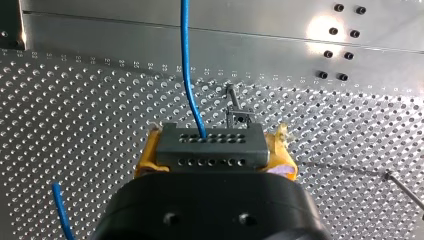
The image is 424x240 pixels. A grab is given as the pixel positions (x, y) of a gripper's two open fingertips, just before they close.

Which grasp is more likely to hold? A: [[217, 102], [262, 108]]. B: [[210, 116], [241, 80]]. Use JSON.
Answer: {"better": "A", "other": "slips"}

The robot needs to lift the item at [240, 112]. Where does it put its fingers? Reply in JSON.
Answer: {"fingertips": [[216, 115], [257, 102]]}

